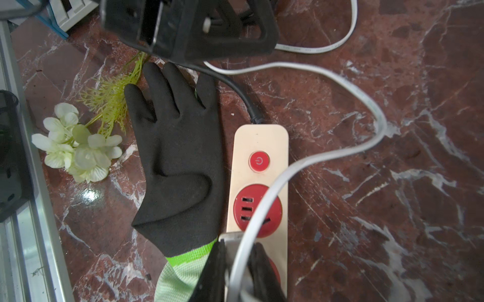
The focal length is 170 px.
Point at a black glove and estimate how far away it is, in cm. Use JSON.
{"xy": [178, 156], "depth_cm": 17.8}
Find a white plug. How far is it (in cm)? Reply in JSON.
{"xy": [228, 236], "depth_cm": 9.3}
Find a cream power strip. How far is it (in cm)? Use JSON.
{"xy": [258, 141], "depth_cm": 14.3}
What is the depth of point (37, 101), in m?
0.27
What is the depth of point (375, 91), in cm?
16.0
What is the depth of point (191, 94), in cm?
18.7
